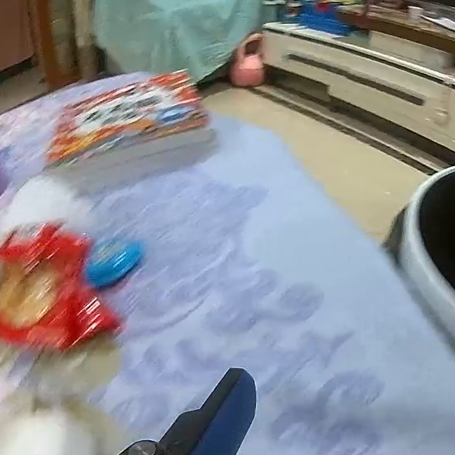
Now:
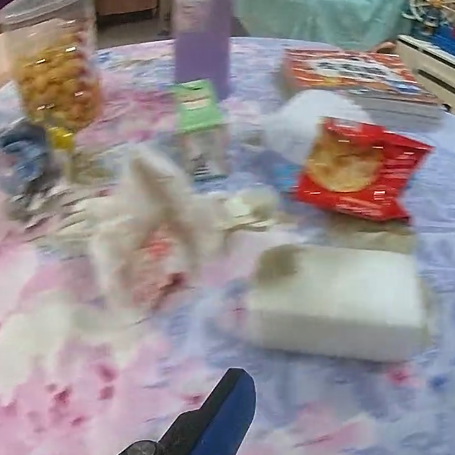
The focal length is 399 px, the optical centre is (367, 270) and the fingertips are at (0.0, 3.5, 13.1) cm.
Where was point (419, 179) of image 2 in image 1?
[159, 245]
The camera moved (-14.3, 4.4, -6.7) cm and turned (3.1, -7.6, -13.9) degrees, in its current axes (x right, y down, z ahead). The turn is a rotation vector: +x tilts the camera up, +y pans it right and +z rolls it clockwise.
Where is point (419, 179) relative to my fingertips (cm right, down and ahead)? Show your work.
Same point in image 1: (159, 245)
Lens distortion: too large to triangulate
Depth by eye ≈ 32.2 cm
Right of the camera ≈ 4.3 cm
Down from the camera ≈ -7.5 cm
From the fingertips = (right, down, depth) − fingertips = (4.3, -7.5, 32.2) − (0.0, 3.5, 13.1) = (4.3, -11.0, 19.1) cm
Is that point where the fingertips would close? no
